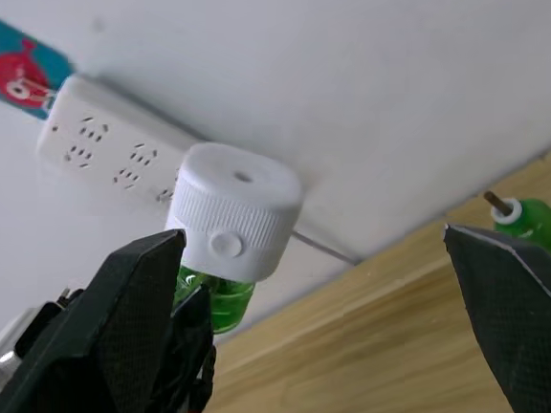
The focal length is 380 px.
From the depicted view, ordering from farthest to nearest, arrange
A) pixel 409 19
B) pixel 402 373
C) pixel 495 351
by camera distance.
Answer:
pixel 402 373
pixel 409 19
pixel 495 351

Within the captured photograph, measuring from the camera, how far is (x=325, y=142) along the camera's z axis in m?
0.33

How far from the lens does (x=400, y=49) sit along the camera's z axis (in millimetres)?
262

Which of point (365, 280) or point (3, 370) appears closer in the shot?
point (3, 370)

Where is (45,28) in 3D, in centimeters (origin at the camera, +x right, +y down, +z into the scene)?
(-16.4, -12.7, 26.3)

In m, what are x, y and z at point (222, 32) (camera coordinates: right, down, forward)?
(-0.038, -0.124, 0.264)

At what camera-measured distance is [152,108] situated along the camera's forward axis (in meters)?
0.31

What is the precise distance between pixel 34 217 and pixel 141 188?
14.7 cm

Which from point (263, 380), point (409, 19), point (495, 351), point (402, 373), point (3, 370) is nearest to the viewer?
point (495, 351)

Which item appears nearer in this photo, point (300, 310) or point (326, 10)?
point (326, 10)

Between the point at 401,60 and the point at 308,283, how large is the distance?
303 millimetres

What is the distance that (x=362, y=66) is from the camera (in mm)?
275

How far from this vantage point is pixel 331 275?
47.3 centimetres

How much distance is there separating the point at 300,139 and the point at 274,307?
285mm

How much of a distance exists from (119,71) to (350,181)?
22.2cm

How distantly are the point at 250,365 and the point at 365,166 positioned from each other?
1.128 ft

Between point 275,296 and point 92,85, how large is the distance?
0.34 m

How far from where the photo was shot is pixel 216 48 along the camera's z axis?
0.27 metres

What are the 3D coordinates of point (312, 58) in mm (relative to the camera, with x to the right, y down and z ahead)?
(27, -109, 274)

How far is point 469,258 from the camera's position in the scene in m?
0.09

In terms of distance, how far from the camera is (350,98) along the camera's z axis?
11.65 inches

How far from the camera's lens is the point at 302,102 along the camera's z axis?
0.30m

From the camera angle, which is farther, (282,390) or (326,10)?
(282,390)
